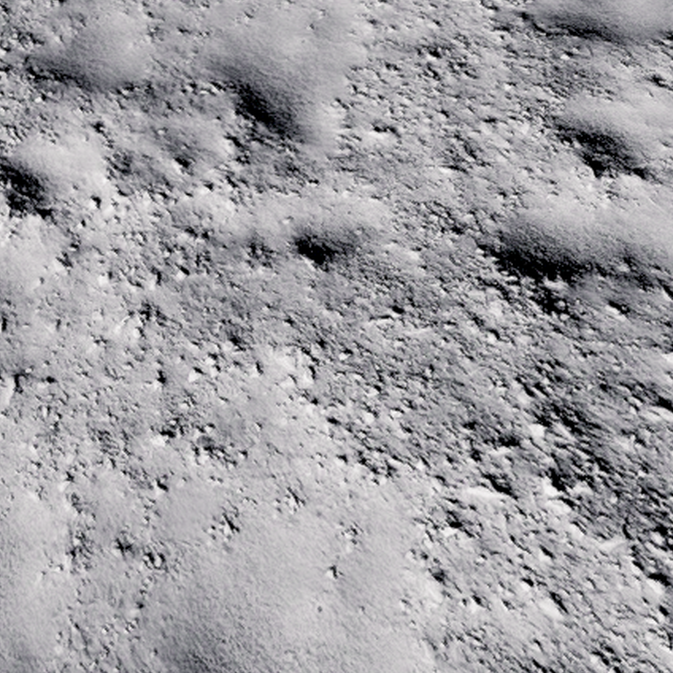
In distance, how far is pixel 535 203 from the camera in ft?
11.5

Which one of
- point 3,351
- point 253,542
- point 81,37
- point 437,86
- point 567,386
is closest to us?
point 253,542

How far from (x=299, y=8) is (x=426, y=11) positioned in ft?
3.51

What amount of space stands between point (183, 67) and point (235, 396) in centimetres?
296

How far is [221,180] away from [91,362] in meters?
1.61

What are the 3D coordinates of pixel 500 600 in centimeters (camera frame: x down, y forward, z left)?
(122, 241, -74)

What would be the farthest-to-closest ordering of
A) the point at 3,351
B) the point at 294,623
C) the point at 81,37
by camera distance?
the point at 81,37 > the point at 3,351 > the point at 294,623

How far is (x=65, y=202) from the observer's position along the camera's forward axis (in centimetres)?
361

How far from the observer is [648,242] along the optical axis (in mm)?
3344

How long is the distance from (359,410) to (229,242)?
1.50m

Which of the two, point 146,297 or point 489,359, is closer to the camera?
point 489,359

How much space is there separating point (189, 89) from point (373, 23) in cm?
162

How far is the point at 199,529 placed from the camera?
2.61 meters

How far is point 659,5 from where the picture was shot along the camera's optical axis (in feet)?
13.9

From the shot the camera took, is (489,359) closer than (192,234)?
Yes

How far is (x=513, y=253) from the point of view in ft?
10.9

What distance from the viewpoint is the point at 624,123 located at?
376 cm

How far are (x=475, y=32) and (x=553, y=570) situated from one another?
3889 mm

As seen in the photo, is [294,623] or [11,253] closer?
[294,623]

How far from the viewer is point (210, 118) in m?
3.94

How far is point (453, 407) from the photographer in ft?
9.34

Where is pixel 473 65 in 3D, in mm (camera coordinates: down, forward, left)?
(-2055, 4048, -1018)

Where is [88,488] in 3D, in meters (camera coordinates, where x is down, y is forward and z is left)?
(0.86, 2.71, 1.41)
